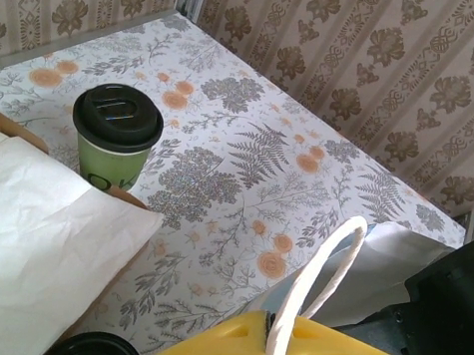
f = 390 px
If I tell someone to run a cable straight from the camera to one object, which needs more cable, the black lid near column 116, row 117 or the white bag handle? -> the black lid
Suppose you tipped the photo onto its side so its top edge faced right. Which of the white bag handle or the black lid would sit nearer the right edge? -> the black lid
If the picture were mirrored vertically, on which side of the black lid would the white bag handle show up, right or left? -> right
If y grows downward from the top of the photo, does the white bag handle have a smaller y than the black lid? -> no
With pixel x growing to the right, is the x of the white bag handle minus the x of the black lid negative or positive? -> positive
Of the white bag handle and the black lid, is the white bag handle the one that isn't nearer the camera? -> no
